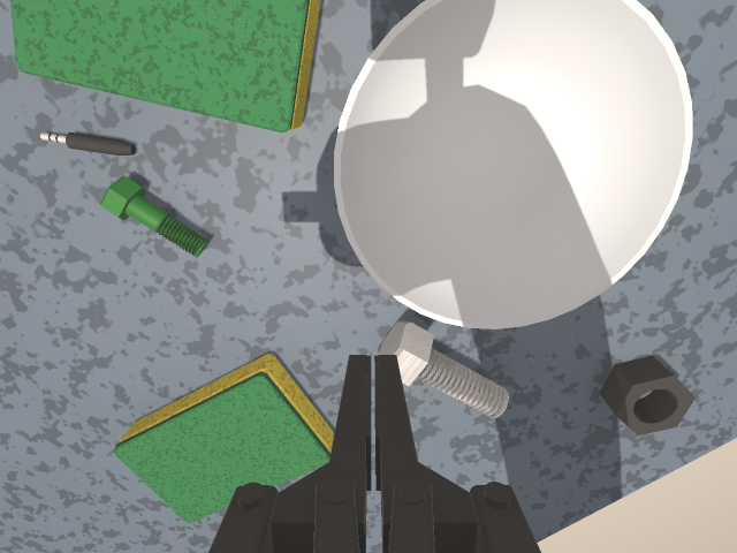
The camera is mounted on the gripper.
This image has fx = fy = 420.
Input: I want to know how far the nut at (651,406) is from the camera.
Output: about 25.8 cm
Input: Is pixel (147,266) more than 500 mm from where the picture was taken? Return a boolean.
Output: false
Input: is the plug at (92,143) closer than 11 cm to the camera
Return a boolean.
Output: false
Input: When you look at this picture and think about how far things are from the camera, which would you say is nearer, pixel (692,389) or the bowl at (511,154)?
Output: the bowl at (511,154)
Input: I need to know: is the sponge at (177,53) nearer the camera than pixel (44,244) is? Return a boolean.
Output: true
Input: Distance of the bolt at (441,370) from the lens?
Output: about 23.2 cm
